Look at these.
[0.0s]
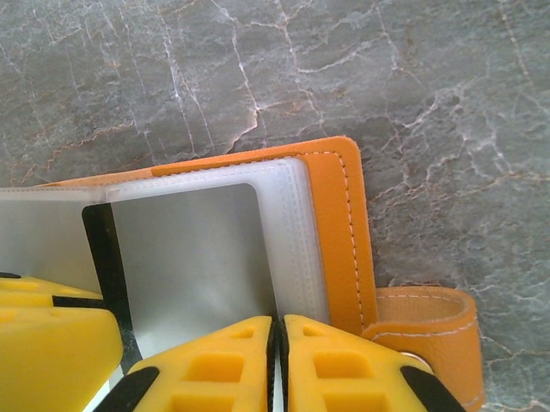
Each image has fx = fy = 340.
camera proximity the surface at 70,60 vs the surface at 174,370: The surface at 174,370.
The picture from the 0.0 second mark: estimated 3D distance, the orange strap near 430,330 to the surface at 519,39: 2.6 inches.
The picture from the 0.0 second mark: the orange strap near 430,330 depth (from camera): 2.9 inches.
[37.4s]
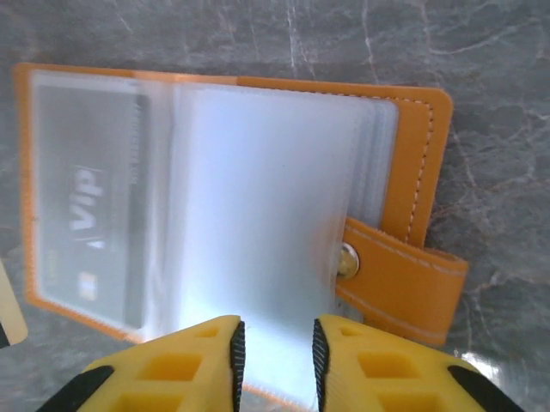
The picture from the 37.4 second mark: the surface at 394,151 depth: 3.3 inches.
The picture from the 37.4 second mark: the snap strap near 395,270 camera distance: 3.2 inches.
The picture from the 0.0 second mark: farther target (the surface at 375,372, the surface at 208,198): The surface at 208,198.
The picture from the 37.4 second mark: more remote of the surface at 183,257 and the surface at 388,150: The surface at 183,257.
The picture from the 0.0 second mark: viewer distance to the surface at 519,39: 2.8 inches.
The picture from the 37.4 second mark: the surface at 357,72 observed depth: 3.6 inches.
